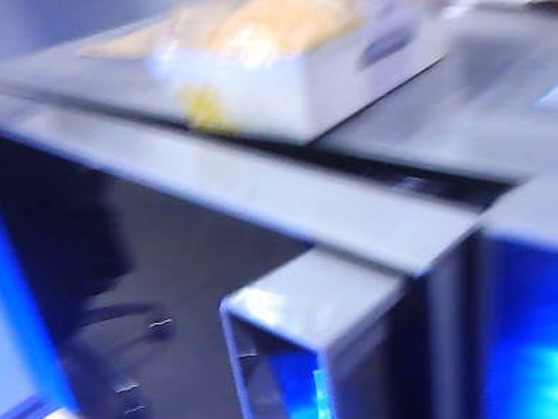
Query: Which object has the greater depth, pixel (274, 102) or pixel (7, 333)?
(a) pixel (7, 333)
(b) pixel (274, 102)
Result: (a)
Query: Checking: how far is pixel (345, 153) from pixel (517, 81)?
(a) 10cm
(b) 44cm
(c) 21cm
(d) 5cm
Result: (a)
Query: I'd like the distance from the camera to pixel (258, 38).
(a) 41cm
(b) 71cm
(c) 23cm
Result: (c)
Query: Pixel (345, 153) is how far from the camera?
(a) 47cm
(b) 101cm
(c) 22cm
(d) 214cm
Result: (c)
